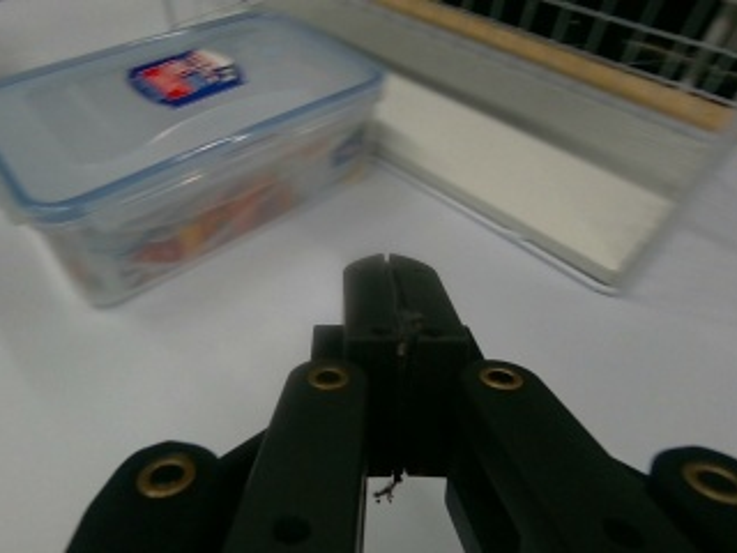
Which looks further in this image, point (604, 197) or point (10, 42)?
point (10, 42)

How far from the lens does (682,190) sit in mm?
306

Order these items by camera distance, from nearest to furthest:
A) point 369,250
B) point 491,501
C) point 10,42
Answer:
point 491,501 → point 369,250 → point 10,42

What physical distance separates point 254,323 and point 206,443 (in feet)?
0.201

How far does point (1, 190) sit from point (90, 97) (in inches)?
2.63

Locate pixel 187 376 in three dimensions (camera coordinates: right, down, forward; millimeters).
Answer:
(-80, 44, 216)

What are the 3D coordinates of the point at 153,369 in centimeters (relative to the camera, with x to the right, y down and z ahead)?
(-9.6, 4.2, 21.7)

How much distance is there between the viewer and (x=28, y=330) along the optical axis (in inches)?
8.86

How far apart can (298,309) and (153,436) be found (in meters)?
0.087

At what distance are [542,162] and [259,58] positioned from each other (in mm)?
182

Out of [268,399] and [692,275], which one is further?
[692,275]

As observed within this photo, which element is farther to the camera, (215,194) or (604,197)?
(604,197)

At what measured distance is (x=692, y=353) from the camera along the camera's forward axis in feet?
0.810

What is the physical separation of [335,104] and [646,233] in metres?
0.183

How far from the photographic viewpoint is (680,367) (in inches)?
9.49

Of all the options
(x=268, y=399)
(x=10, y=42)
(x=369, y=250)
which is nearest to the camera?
(x=268, y=399)

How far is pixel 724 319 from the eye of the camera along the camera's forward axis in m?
0.263

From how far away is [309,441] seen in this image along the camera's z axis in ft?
0.199

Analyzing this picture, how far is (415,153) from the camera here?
1.052 ft

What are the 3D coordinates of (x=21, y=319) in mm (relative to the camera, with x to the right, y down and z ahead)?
(-167, 21, 229)

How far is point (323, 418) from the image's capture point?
0.213ft

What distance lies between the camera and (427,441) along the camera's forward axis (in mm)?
82

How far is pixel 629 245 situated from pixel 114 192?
25.6cm
